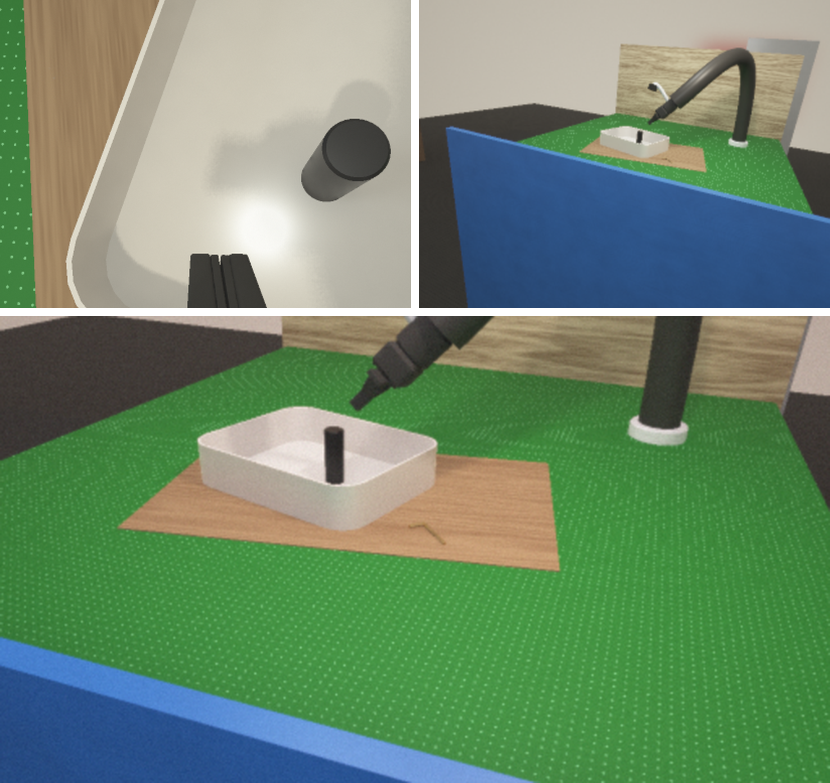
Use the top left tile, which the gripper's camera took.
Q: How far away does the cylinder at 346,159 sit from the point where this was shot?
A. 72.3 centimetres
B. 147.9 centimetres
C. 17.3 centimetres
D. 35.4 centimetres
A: C
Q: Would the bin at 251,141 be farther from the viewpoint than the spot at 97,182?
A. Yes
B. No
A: A
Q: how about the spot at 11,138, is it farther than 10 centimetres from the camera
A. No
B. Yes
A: B
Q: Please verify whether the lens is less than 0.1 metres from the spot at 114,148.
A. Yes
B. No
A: B
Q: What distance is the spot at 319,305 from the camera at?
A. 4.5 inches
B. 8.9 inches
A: B
